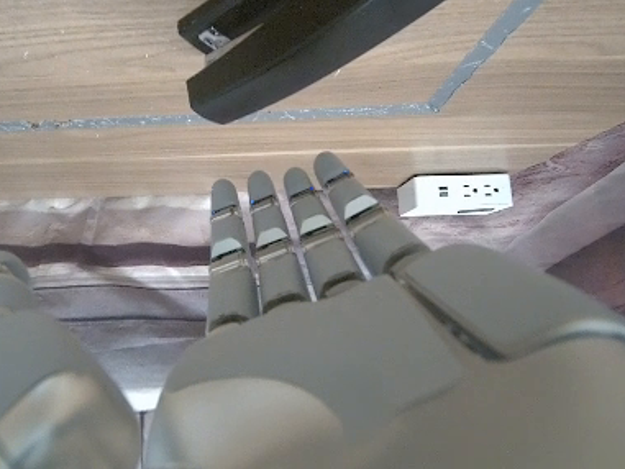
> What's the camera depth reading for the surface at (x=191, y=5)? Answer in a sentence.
The distance between the lens and the surface at (x=191, y=5) is 7.6 inches.
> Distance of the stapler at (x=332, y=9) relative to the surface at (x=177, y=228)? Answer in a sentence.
The straight-line distance between the surface at (x=177, y=228) and the stapler at (x=332, y=9) is 19.0 inches.
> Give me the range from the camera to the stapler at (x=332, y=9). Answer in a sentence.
Looking through the camera, the stapler at (x=332, y=9) is about 6.2 inches away.
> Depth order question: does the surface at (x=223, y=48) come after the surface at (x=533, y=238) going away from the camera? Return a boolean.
False
